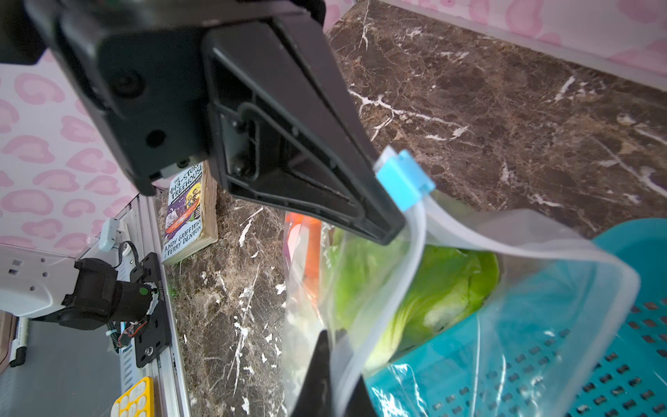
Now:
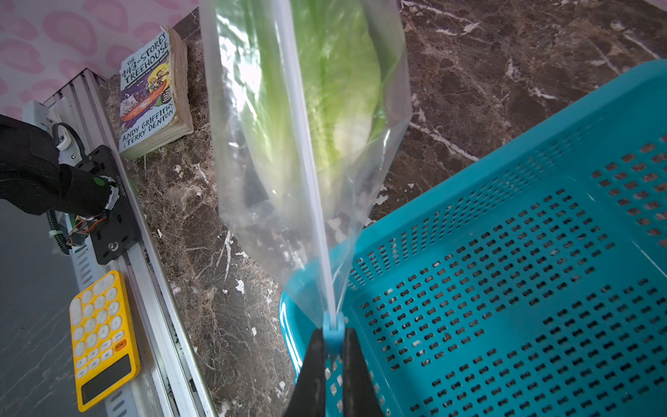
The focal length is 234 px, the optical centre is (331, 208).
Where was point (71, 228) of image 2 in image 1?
[123, 328]
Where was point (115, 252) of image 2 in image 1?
[150, 356]
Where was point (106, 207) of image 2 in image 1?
[147, 313]
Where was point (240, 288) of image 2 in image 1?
[245, 407]
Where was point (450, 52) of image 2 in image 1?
[440, 158]
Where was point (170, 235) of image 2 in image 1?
[193, 341]
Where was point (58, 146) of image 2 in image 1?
[122, 253]
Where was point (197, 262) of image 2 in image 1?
[212, 373]
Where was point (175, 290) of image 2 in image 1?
[192, 401]
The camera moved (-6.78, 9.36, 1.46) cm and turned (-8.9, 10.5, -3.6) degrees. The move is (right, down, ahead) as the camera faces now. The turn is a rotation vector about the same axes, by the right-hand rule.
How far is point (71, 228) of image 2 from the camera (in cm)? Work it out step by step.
Match in image 1: (123, 328)
Lens distortion: small, but non-square pixels can throw off triangulation
Depth ≈ 37.1 cm
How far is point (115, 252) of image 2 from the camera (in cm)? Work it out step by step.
Match in image 1: (150, 356)
Lens distortion: small, but non-square pixels can throw off triangulation
Depth ≈ 34.7 cm
